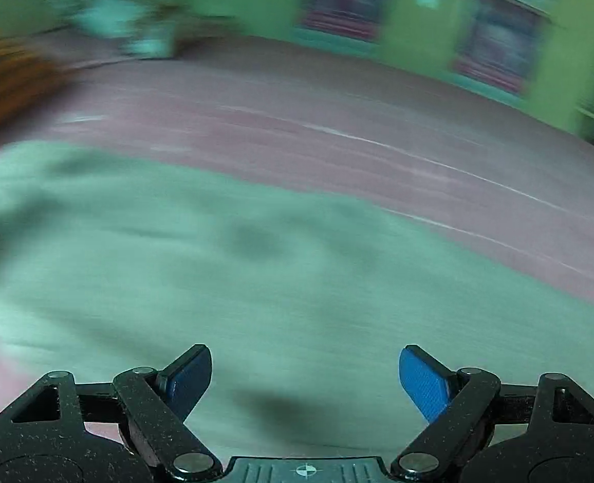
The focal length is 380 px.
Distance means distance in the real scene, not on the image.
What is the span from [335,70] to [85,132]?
62.6 cm

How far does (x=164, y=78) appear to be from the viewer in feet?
1.875

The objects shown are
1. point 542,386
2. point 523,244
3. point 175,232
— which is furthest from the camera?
point 523,244

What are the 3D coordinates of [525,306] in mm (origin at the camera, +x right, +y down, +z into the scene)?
(171, 47, 252)

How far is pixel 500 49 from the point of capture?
1395 millimetres

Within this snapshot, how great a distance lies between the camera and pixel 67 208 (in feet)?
0.799

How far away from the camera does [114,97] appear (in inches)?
18.86

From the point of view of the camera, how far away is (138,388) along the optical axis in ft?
0.279

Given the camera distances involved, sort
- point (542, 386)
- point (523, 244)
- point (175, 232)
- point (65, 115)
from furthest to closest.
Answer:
point (65, 115) → point (523, 244) → point (175, 232) → point (542, 386)

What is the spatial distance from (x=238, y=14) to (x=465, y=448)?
186.8 centimetres

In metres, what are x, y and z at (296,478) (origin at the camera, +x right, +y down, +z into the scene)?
(0.000, 0.039, 0.056)

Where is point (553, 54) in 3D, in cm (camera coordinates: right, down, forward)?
(116.0, -86.7, 132.9)

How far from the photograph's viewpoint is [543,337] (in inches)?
8.90

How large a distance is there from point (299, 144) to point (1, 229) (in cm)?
31.2

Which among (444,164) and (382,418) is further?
(444,164)

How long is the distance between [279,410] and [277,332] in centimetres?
4.7

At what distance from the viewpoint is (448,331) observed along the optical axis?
0.724 feet

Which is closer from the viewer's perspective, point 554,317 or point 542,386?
point 542,386

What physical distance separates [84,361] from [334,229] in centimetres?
19.1

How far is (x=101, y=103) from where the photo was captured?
45.8 cm

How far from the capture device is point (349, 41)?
1.543 metres

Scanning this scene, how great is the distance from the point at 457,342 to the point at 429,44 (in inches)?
64.35

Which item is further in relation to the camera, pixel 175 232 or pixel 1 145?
pixel 1 145
